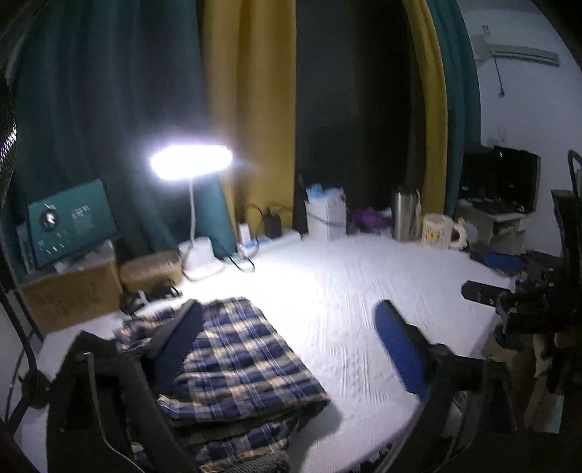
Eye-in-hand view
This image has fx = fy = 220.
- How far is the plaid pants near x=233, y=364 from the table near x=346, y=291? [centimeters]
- Approximately 26.9 cm
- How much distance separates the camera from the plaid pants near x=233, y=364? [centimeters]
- Approximately 26.3 cm
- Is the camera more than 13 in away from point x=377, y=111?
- Yes
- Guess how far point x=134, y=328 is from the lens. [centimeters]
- Approximately 25.2 cm
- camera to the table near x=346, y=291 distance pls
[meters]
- Approximately 0.441 m
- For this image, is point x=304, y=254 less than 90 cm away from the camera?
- Yes
